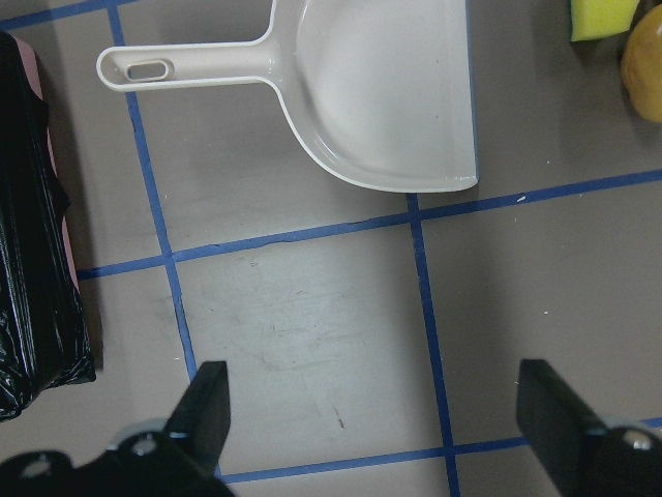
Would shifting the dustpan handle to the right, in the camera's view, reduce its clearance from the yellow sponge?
yes

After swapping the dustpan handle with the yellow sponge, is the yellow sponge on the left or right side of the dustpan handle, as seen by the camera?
left

